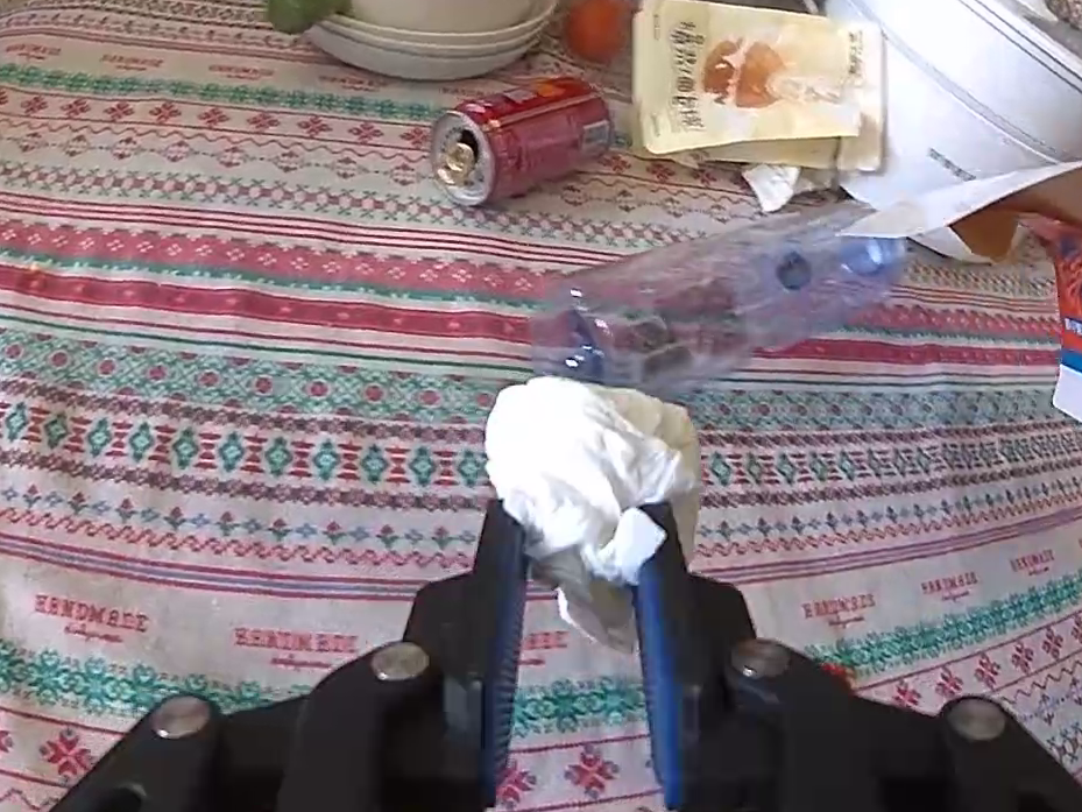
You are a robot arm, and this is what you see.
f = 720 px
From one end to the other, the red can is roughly 9.5 centimetres.
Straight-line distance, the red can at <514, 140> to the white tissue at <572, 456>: 22.6 centimetres.
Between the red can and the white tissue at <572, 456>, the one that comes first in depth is the white tissue.
